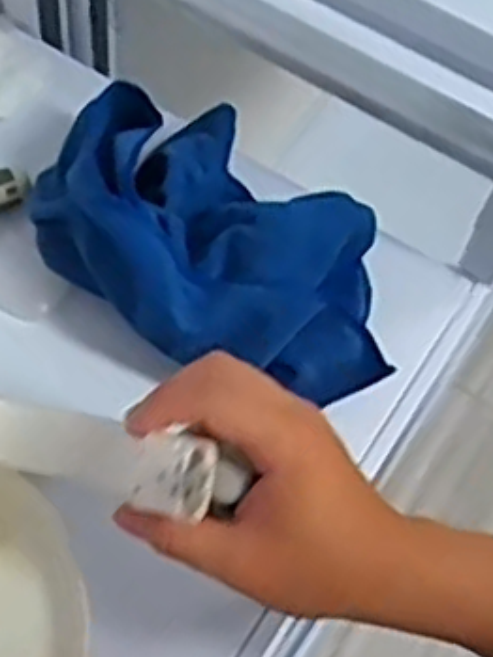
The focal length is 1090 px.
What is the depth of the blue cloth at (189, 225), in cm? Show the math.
Endpoints: (67, 134), (391, 373)
Actual span ≈ 24.2 cm
Span in pixels = sqrt((391 - 67)^2 + (373 - 134)^2) = 403 px
Depth = focal length * actual span / span in pixels = 1090 * 24.2 / 403 = 65.5 cm
